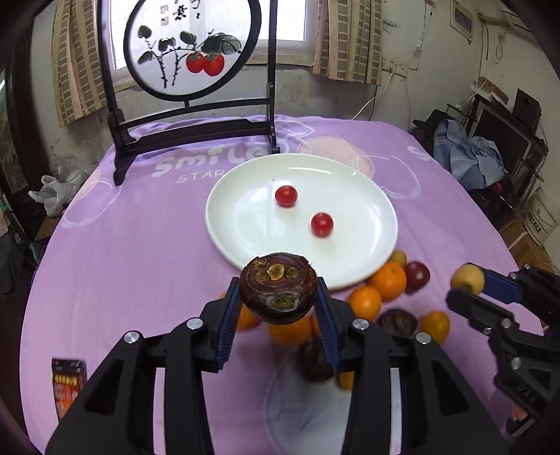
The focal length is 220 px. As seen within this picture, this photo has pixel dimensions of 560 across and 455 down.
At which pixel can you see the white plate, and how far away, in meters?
(244, 224), 0.283 meters

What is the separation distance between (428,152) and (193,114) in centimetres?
128.7

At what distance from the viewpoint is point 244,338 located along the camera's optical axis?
7.51 inches

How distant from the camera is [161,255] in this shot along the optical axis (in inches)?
9.79

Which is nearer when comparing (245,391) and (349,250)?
(245,391)

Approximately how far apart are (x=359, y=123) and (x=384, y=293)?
1.712ft

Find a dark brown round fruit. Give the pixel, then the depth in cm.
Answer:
(278, 286), 10.3 cm

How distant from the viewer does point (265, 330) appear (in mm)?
198

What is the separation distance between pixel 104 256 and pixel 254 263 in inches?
10.49

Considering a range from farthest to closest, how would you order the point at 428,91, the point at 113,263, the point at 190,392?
the point at 428,91 → the point at 113,263 → the point at 190,392

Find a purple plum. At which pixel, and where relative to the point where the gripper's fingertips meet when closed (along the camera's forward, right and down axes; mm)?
(416, 275), offset (78, 163, 17)

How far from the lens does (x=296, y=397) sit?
0.502 ft

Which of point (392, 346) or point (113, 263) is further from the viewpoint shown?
point (113, 263)

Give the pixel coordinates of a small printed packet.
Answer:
(66, 385)

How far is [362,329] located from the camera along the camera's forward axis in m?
0.072

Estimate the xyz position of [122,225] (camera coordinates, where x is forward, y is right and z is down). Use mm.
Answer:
(277, -243, -8)

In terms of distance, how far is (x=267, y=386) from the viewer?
160 mm

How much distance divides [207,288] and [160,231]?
0.118 meters

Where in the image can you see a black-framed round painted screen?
[192, 48]

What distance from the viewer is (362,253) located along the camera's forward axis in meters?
0.253

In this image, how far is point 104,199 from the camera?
0.320m

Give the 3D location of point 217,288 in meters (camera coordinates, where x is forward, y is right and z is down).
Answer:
(0.226, -0.066, 0.064)
